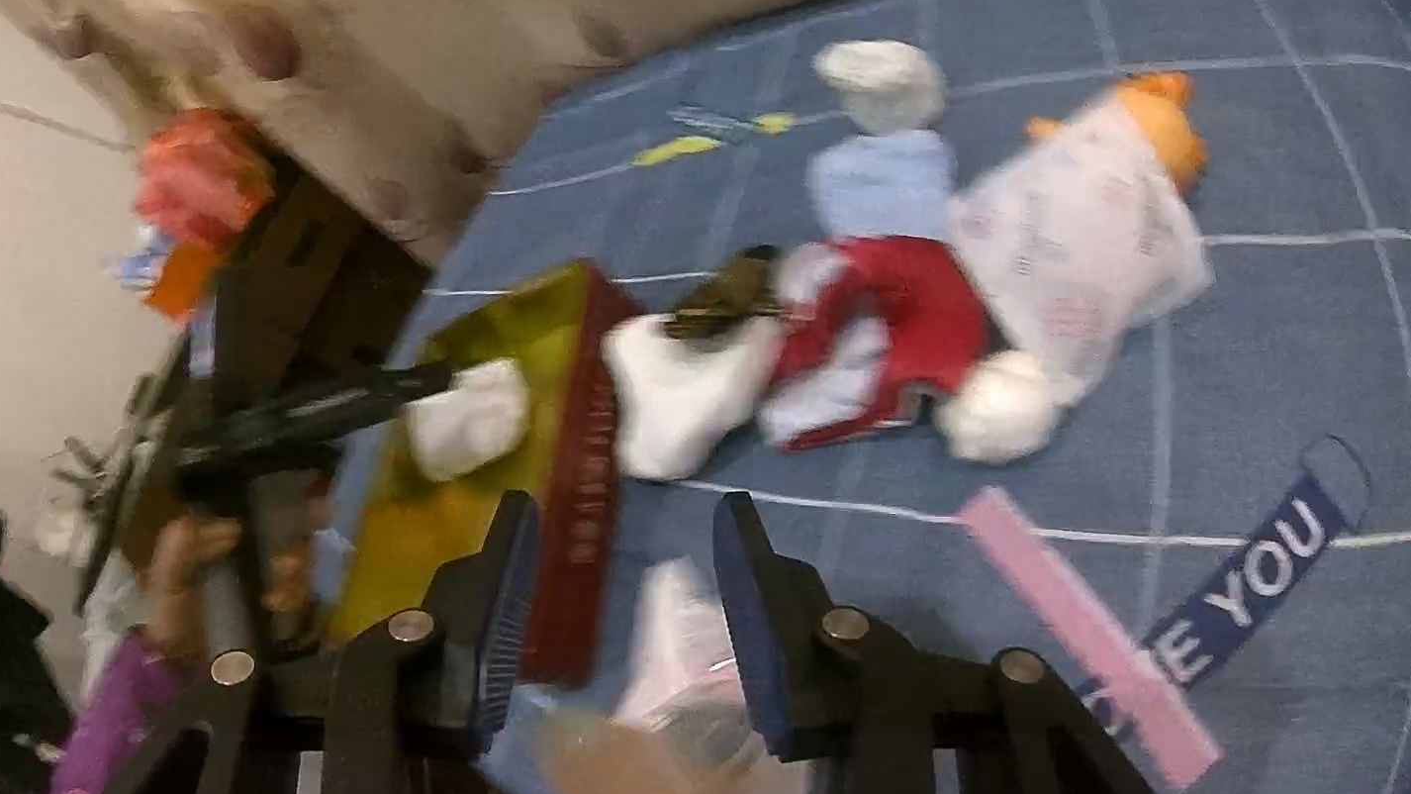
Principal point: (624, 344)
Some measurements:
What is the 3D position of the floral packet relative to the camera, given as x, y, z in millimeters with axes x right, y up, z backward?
160, 41, -165
